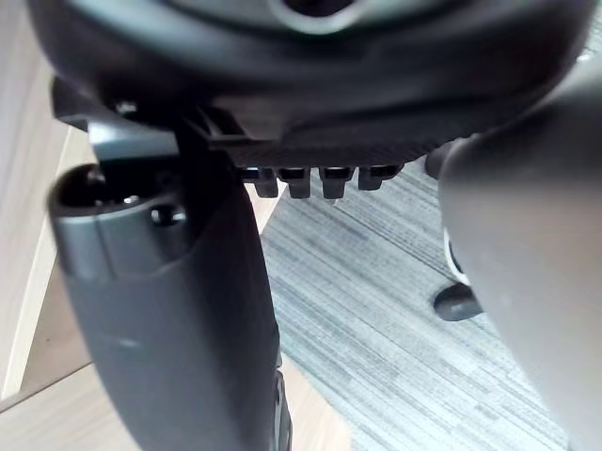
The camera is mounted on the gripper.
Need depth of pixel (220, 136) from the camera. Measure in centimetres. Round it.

6 cm.

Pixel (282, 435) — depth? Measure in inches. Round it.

4 in.

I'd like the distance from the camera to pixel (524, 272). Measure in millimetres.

97 mm.

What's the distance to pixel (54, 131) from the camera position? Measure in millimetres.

194 mm.

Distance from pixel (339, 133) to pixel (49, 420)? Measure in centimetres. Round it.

45 cm.

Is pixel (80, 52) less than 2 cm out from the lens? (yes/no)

No.

